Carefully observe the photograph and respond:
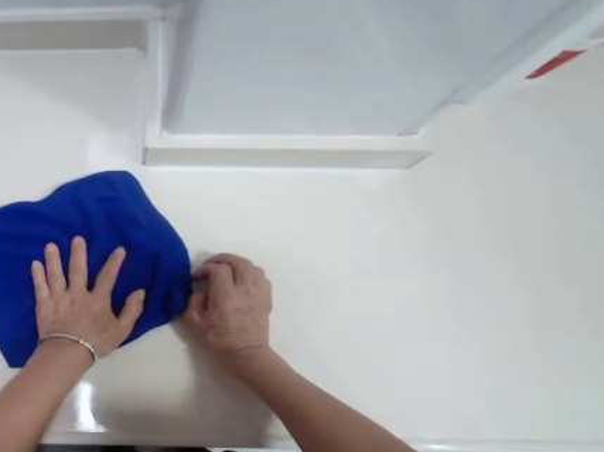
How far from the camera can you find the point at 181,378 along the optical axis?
0.434 metres

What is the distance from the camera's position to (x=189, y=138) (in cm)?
51.0

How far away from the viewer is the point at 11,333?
0.386m

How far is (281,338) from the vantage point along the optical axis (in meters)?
0.708

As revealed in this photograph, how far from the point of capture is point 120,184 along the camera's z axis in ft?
1.639

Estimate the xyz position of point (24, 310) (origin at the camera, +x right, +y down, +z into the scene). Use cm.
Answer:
(-26.1, 10.1, 40.2)

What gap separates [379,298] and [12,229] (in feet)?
1.635

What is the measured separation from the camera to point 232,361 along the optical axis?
426 mm

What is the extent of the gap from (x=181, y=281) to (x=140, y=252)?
2.32 inches

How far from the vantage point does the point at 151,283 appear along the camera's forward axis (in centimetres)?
46.4

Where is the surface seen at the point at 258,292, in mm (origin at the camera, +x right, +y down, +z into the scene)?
(-35, 81, 466)

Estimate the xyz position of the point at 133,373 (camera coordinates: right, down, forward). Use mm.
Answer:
(-144, 181, 408)

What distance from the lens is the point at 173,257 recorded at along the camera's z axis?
48.4cm

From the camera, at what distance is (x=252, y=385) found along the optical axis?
1.335ft
